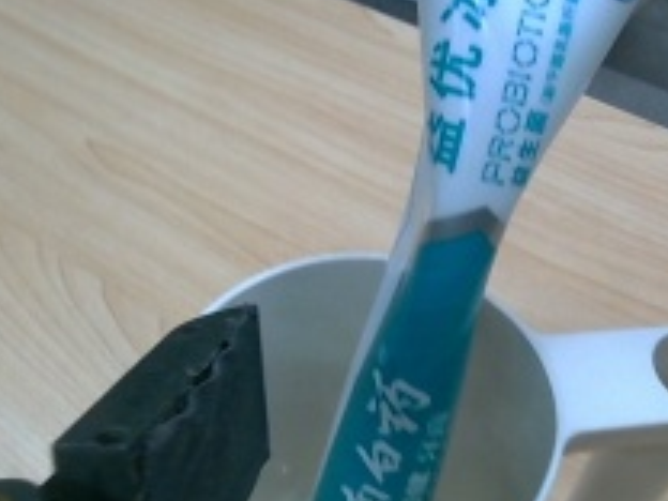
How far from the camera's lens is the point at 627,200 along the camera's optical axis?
1.011ft

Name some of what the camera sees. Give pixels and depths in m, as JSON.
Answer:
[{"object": "toothpaste tube", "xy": [457, 261], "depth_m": 0.109}, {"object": "white cup", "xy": [528, 431], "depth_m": 0.136}]

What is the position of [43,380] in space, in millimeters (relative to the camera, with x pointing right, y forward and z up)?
(-97, 253, -45)

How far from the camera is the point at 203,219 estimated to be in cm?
30.6

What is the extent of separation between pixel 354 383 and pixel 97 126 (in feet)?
0.851

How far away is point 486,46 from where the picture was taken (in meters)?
0.099

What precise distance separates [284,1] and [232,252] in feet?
0.669

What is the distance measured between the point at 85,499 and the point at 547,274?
0.241m

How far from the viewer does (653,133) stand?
0.341 metres

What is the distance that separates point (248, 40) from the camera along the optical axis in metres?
0.405

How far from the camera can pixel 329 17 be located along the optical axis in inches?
16.56

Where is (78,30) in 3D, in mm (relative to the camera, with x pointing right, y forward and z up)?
(-134, 412, 117)

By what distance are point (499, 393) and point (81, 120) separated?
275 mm

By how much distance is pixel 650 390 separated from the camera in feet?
0.410

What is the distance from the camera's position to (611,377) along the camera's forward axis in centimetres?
12.7

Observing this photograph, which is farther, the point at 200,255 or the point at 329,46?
the point at 329,46

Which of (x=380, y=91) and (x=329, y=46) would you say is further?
(x=329, y=46)
